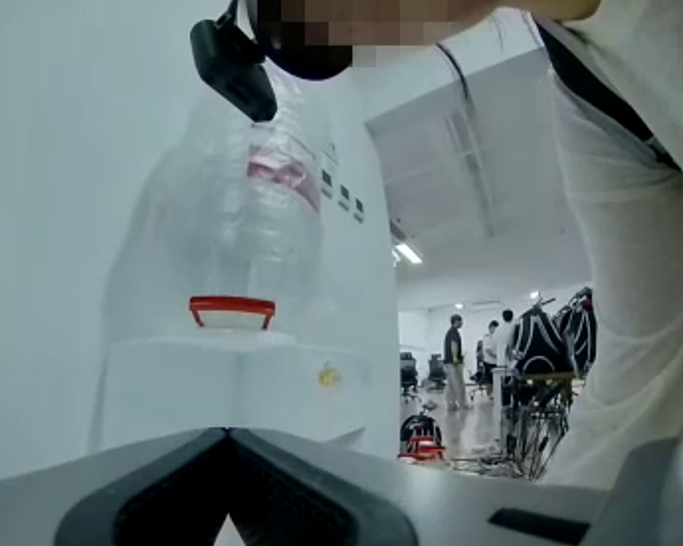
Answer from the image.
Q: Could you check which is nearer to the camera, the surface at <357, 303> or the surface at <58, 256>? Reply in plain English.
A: Between the surface at <357, 303> and the surface at <58, 256>, the one more in the foreground is the surface at <58, 256>.
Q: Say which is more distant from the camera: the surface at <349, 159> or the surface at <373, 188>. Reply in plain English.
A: As for the surface at <349, 159> and the surface at <373, 188>, the farther away is the surface at <373, 188>.
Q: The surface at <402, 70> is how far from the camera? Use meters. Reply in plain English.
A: From the viewpoint of this photo, the surface at <402, 70> is 1.81 m away.
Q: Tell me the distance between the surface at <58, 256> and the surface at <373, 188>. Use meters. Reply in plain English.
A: A straight line from the surface at <58, 256> to the surface at <373, 188> would be 1.57 m long.
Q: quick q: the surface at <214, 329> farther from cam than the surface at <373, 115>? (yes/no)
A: no
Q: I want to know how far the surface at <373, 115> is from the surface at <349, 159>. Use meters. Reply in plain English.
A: As the crow flies, the surface at <373, 115> to the surface at <349, 159> is 0.63 m.
